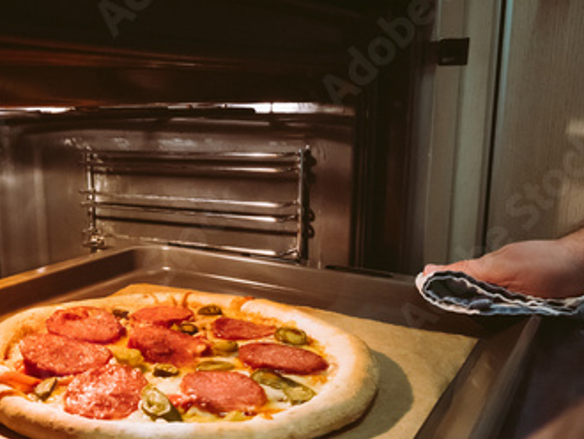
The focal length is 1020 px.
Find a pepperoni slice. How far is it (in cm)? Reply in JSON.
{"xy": [61, 354], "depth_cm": 70.5}
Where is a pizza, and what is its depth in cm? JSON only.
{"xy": [170, 376], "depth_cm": 70.0}
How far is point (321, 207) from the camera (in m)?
0.874
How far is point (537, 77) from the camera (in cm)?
86.0
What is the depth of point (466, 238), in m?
0.902
